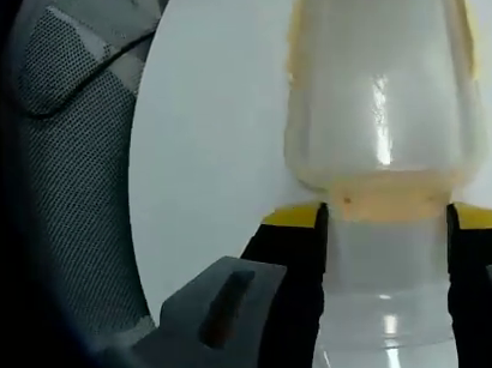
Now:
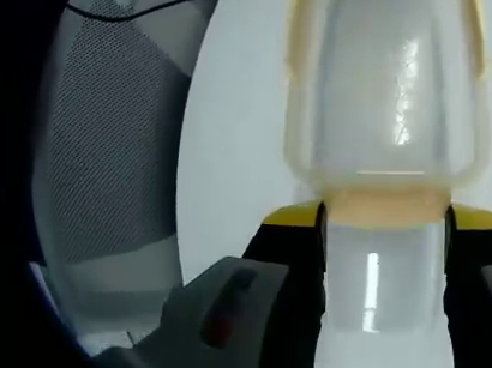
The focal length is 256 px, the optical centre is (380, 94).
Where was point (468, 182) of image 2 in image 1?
out of view
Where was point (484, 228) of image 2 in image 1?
on the gripper
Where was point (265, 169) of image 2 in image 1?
hidden
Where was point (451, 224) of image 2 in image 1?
on the gripper
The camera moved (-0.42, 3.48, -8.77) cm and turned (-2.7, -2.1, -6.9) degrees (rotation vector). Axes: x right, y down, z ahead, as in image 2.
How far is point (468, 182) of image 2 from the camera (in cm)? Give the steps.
In image 1: out of view, so can't triangulate
Depth ~ 20.1 cm
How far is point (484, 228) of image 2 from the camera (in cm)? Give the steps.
In image 1: it moves with the camera, so can't triangulate
Depth ~ 8.1 cm
